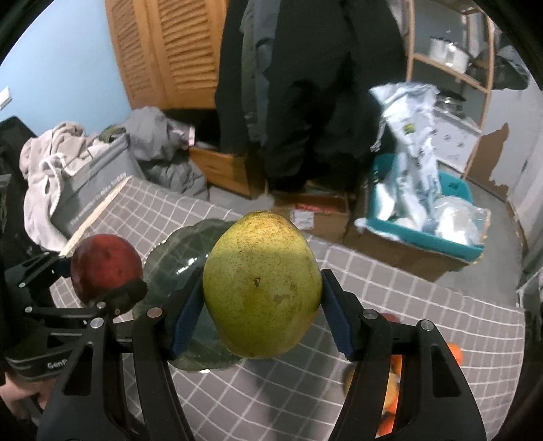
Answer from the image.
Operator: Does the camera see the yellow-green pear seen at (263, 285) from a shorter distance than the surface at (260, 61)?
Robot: Yes
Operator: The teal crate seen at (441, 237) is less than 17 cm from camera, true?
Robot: No
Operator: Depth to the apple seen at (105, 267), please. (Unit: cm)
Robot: Roughly 12.0 cm from the viewpoint.
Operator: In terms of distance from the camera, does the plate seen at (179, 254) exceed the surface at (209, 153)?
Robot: No
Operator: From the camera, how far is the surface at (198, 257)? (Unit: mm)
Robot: I'd say 362 mm.
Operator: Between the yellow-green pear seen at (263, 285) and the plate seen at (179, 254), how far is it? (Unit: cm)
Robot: approx 32.4 cm
